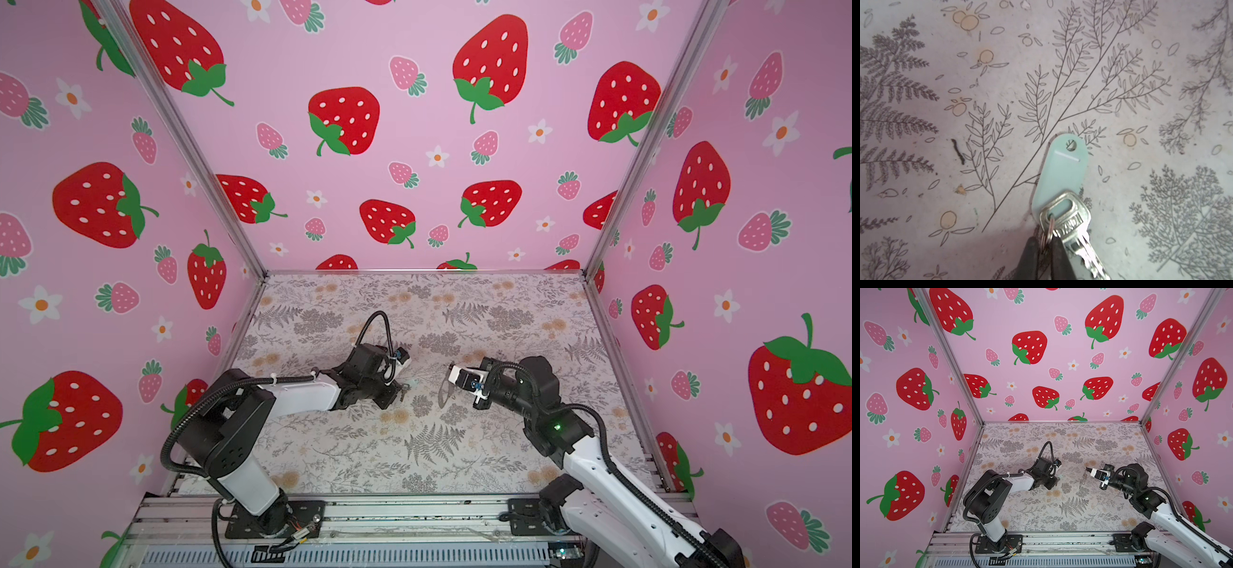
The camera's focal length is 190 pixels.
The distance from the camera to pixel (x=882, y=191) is 10.1 cm.
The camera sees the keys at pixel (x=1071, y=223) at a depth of 10.2 cm.
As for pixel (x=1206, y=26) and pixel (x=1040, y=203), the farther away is pixel (x=1206, y=26).
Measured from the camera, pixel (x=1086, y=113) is 11.3 cm away.
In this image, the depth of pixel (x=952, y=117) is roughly 10.9 cm.
